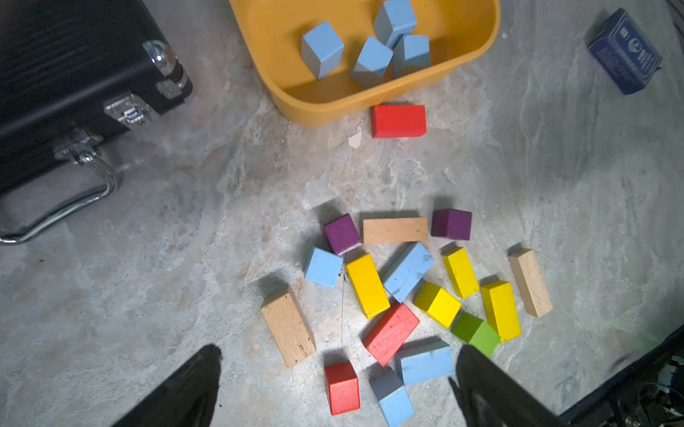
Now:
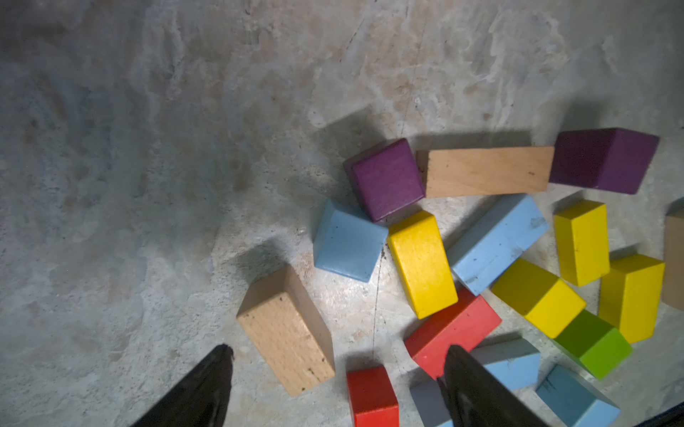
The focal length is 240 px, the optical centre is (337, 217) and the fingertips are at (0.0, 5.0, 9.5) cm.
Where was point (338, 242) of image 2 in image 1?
[316, 264]
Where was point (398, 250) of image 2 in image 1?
[351, 272]
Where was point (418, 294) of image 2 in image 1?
[365, 301]
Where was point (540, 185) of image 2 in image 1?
[424, 236]
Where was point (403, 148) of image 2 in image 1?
[348, 217]
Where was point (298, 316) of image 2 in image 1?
[295, 308]
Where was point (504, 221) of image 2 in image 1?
[408, 256]
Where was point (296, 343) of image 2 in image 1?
[293, 326]
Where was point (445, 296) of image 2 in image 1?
[382, 303]
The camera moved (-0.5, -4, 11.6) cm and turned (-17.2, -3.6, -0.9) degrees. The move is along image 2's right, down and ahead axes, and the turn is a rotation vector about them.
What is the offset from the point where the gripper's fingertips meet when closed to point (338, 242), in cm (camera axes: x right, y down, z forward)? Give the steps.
Match in image 1: (316, 264)
Lens distortion: small, but non-square pixels can throw off triangulation
Depth ≈ 11.9 cm
Right of the camera = (x − centre x) × depth / focal length = (338 − 337) × 11.9 / 240 = 0.0 cm
Down from the camera = (y − centre y) × depth / focal length = (242 − 217) × 11.9 / 240 = 1.2 cm
From the fingertips = (right, down, depth) − fingertips = (0.0, 1.2, 11.9) − (0.0, 5.0, 9.5) = (0.0, -3.8, 2.4) cm
Between the fingers? no
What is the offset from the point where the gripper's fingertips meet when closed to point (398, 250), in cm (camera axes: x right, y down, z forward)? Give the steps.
Match in image 1: (351, 272)
Lens distortion: small, but non-square pixels can throw off triangulation
Depth ≈ 14.1 cm
Right of the camera = (x − centre x) × depth / focal length = (398 − 337) × 14.1 / 240 = 3.6 cm
Down from the camera = (y − centre y) × depth / focal length = (250 − 217) × 14.1 / 240 = 1.9 cm
From the fingertips = (right, down, depth) − fingertips = (3.6, 1.9, 14.1) − (0.0, 5.0, 9.5) = (3.6, -3.1, 4.6) cm
Between the fingers? no
